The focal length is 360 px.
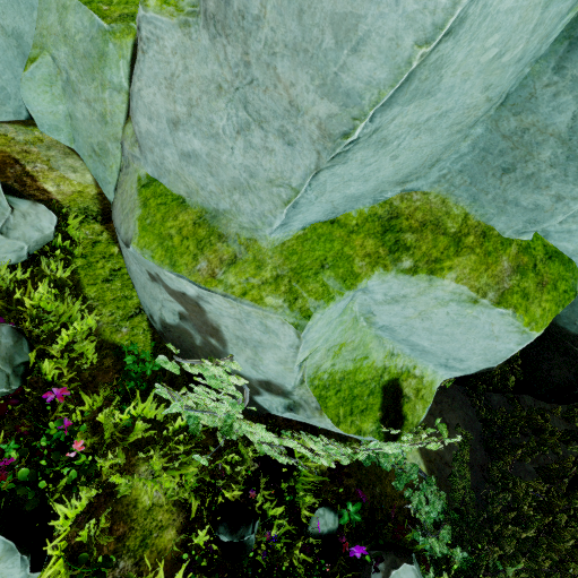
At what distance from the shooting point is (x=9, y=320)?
381 centimetres

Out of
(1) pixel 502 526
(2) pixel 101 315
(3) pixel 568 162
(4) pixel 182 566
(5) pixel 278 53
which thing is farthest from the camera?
(1) pixel 502 526

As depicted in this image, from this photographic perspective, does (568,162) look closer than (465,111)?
No

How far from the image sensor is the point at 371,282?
325 cm

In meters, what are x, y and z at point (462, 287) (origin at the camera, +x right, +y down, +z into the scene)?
(1.50, -0.02, 3.20)

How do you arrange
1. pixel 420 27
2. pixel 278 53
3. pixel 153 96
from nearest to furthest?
pixel 420 27
pixel 278 53
pixel 153 96

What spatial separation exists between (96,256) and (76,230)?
46 cm

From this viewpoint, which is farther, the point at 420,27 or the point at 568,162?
the point at 568,162

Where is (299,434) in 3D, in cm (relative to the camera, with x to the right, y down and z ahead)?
(12, 181, 472)

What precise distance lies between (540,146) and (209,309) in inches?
120

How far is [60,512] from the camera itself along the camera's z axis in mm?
3199

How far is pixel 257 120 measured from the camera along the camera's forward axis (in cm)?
250

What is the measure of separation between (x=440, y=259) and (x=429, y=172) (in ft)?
2.48

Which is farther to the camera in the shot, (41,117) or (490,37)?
(41,117)

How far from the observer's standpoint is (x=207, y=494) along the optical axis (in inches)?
165

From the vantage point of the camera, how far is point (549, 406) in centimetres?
678

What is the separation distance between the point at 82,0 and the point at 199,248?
3.80m

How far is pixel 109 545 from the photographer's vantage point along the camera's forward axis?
3.56 meters

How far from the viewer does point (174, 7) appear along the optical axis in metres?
2.39

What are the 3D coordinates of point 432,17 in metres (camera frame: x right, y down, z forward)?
(0.66, -1.25, 1.59)

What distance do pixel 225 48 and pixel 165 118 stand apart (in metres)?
0.97

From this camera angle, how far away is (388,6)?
5.30 ft

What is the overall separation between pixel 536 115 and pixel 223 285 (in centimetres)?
270
